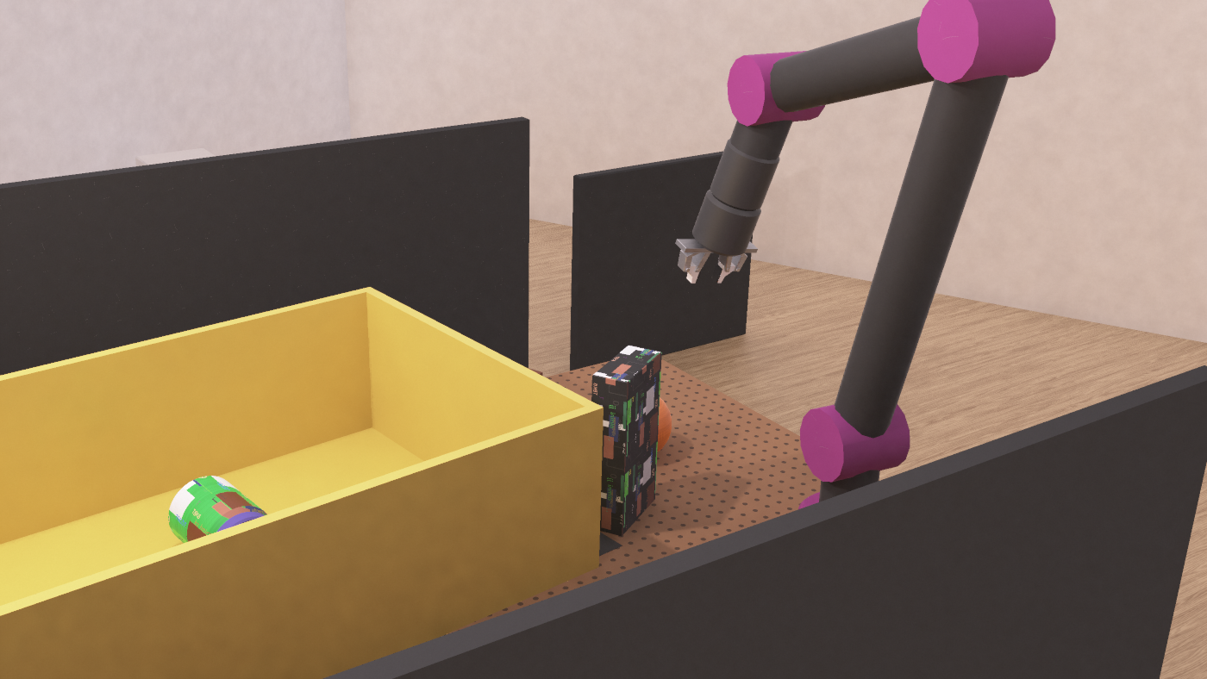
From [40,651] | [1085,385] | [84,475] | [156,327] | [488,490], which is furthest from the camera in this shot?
[1085,385]

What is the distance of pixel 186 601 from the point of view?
101.3 centimetres

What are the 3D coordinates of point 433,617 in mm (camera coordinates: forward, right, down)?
(1186, -148, 242)

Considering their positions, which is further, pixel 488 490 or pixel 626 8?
pixel 626 8

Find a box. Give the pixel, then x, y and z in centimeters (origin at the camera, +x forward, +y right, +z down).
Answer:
[628,435], at (132.8, 2.4, 9.4)

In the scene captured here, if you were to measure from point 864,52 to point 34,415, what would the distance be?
2.775 ft

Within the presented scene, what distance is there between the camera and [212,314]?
1780 mm

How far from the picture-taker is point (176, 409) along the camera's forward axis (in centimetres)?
139.8

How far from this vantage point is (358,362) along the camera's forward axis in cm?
153.1

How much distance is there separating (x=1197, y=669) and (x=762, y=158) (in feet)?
5.714

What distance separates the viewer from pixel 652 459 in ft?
4.611

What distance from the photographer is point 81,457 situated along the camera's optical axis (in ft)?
4.411

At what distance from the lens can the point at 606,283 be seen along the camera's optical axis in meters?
3.766

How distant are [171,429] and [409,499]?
397mm

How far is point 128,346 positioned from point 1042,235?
3513mm

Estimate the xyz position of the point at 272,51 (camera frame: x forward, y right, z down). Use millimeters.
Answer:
(4932, -1201, -1045)

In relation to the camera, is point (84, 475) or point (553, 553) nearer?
point (553, 553)

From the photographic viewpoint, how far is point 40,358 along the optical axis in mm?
1669
